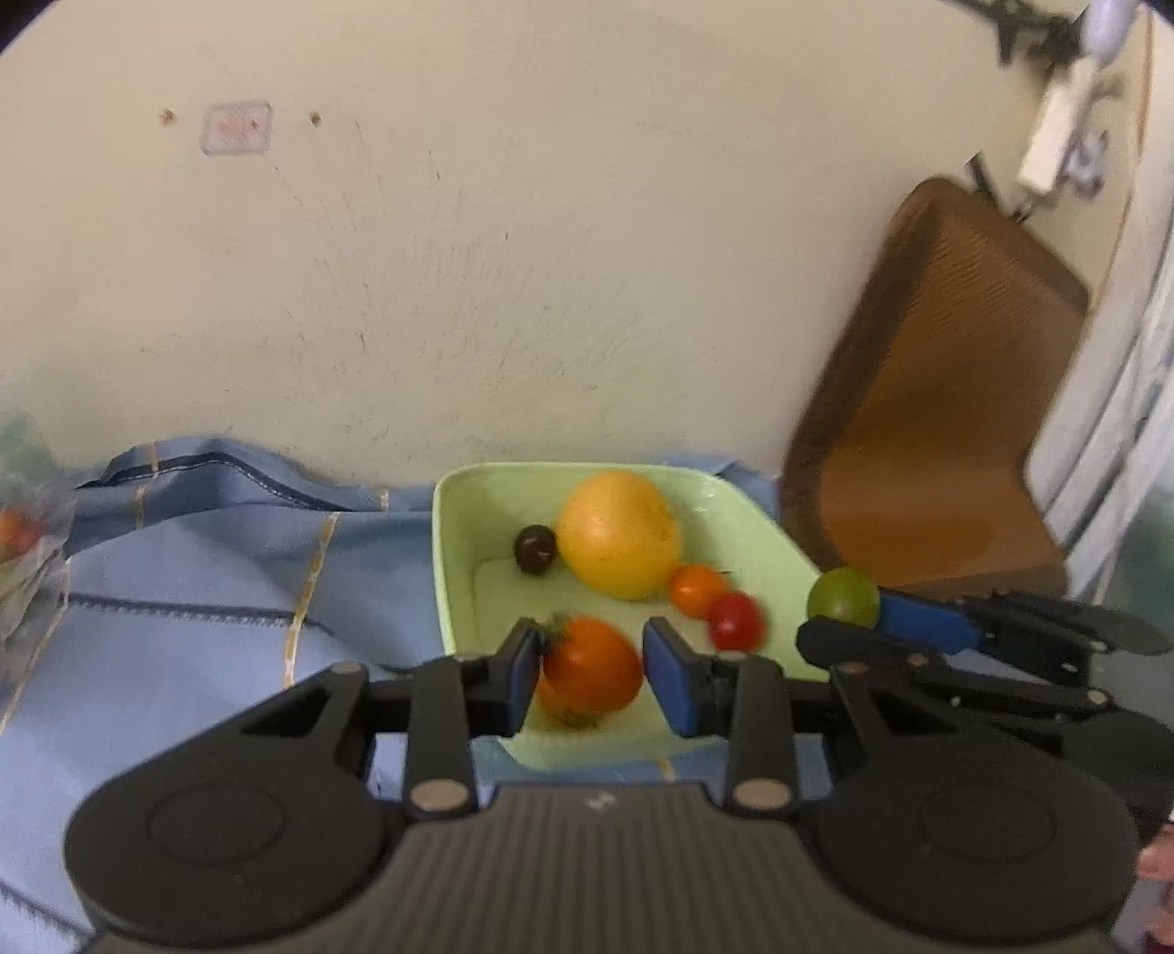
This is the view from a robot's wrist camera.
Q: Scanning the photo from the right edge inward, does the red tomato at (x=736, y=621) show up later than the dark cherry tomato at (x=534, y=549)?
A: no
Q: With columns numbered from the left edge, is the column shift that would bring the blue cloth at (x=221, y=588) to the centre positive or negative?
A: positive
Q: If one sentence says the blue cloth at (x=221, y=588) is not left of centre and another says the blue cloth at (x=221, y=588) is not right of centre, which sentence is correct, the second or the first?
A: the second
